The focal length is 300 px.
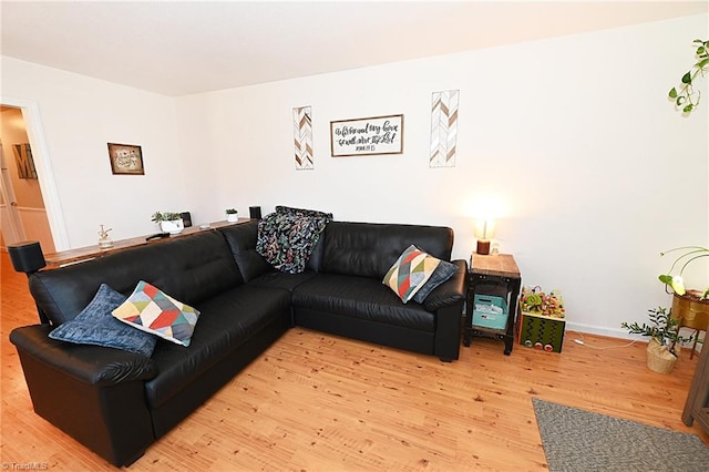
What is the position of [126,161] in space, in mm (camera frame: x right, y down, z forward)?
(-2677, -879, 3488)

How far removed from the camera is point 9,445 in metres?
1.56

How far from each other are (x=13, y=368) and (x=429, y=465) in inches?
118

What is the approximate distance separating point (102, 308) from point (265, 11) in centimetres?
201

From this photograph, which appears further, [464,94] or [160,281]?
[464,94]

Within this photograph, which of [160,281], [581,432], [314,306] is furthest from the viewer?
[314,306]

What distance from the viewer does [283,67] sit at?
287cm

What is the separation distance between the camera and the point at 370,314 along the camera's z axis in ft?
7.57

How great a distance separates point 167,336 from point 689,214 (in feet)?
12.0

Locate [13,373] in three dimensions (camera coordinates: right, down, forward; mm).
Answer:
(-2467, 999, 2148)

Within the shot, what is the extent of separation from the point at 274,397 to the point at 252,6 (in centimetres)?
246

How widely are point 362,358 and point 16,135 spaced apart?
5883 millimetres

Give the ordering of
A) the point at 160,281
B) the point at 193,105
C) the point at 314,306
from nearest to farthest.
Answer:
the point at 160,281 < the point at 314,306 < the point at 193,105

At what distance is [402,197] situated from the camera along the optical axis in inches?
118

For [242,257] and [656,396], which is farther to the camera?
[242,257]

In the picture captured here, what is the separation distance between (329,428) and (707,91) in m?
3.34

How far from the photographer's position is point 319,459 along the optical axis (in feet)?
4.90

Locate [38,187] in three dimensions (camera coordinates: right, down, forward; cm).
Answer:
(-463, -71, 434)

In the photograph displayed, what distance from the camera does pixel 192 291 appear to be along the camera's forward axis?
2246 mm

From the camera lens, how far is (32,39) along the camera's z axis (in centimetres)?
222

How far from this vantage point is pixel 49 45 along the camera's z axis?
2338mm

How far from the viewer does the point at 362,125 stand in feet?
9.86

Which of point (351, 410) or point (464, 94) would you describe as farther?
point (464, 94)
